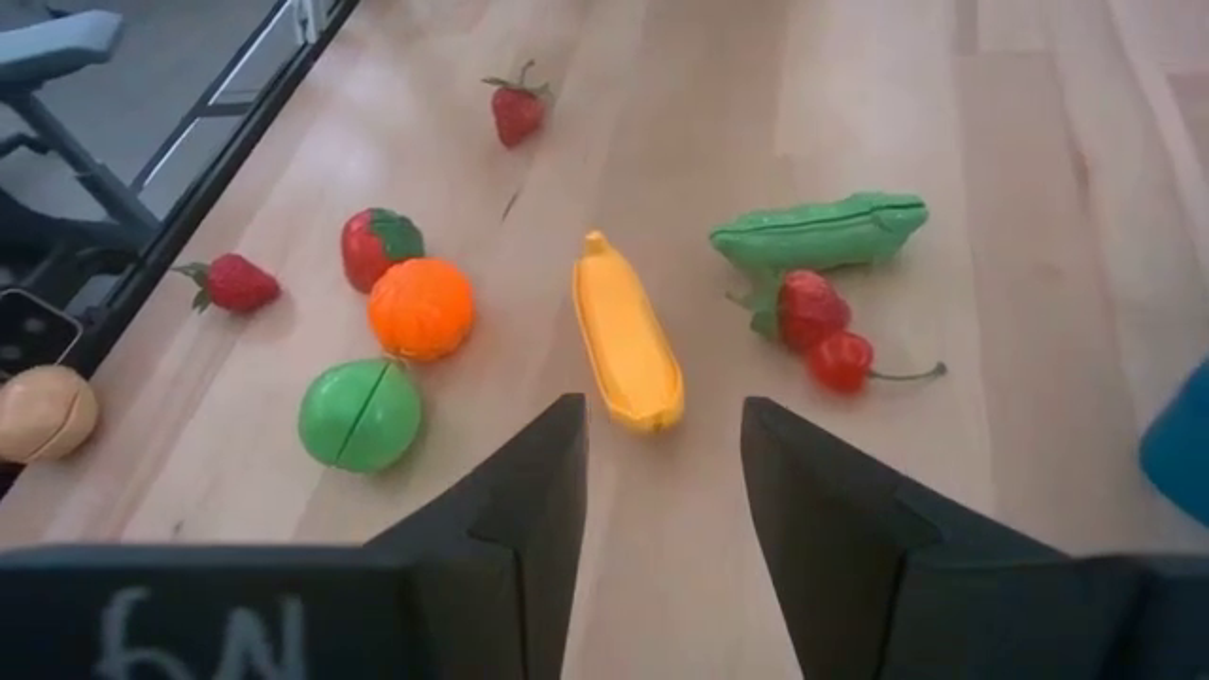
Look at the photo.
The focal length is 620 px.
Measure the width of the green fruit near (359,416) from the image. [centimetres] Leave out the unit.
5
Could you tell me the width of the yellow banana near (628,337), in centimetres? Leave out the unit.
3
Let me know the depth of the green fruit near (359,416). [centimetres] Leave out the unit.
25
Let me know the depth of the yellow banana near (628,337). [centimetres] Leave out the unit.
26
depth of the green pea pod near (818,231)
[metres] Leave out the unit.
0.27
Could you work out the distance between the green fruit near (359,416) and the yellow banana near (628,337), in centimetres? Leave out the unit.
12
